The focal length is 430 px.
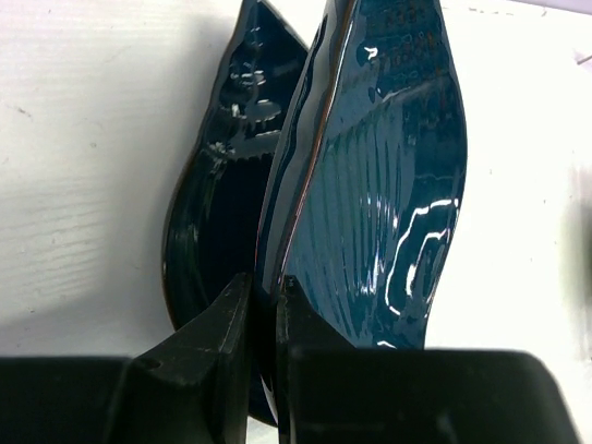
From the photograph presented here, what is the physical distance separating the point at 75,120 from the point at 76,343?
0.093m

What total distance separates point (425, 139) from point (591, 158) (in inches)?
17.62

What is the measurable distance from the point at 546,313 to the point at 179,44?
0.425m

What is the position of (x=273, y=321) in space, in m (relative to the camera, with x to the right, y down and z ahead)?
(-0.007, 0.028, 0.120)

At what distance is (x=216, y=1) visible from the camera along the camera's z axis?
0.736 ft

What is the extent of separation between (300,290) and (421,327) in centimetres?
13.2

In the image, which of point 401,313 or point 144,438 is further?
point 401,313

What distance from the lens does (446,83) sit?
21.0 cm

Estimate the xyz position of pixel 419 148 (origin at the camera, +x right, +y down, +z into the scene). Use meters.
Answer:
(0.062, -0.037, 0.218)

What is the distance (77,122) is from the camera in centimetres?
17.7

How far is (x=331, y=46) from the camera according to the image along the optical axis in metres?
0.137

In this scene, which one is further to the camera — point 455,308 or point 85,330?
point 455,308

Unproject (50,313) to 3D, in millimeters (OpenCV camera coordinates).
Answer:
(-98, 36, 164)

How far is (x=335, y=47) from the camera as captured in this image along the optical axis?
136 millimetres

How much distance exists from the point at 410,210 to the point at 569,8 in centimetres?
46.7

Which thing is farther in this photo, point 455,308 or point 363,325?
point 455,308

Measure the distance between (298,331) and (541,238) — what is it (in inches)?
16.81

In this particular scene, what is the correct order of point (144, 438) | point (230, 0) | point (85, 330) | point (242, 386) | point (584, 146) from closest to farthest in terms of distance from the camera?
point (144, 438), point (242, 386), point (85, 330), point (230, 0), point (584, 146)

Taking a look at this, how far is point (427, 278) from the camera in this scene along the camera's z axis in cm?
23.2

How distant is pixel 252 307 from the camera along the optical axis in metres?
0.129

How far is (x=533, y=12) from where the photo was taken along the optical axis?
1.544 feet

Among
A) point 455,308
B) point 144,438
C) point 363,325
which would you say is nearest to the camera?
point 144,438

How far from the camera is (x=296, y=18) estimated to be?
25.7 cm
